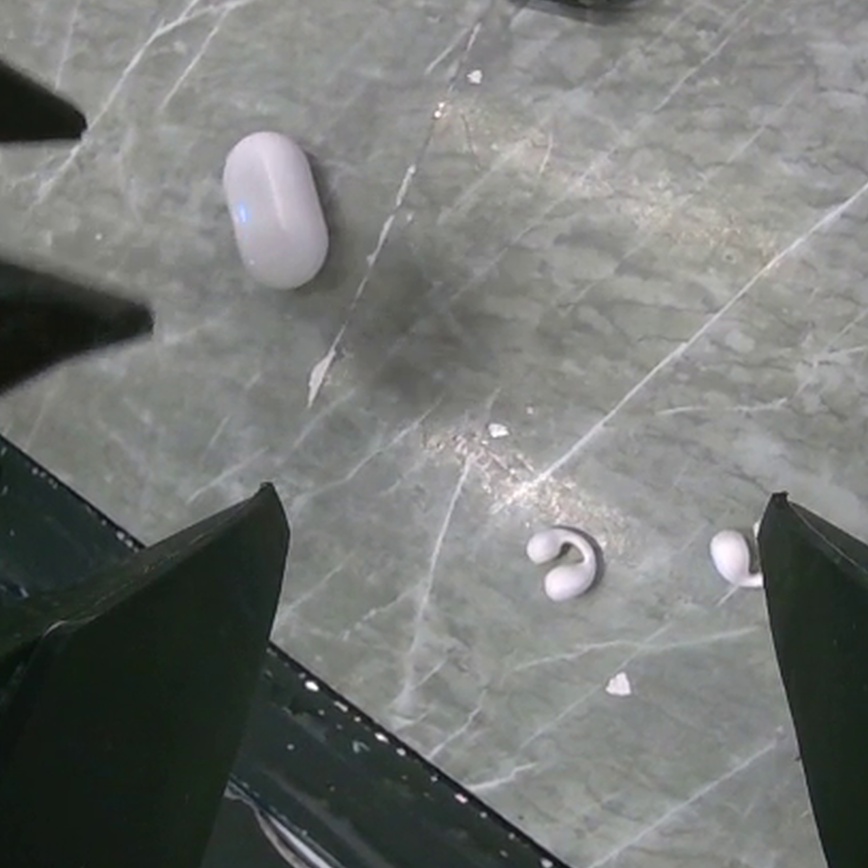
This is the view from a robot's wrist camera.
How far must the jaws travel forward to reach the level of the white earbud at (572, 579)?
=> 0.070 m.
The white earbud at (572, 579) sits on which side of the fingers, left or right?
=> Right.
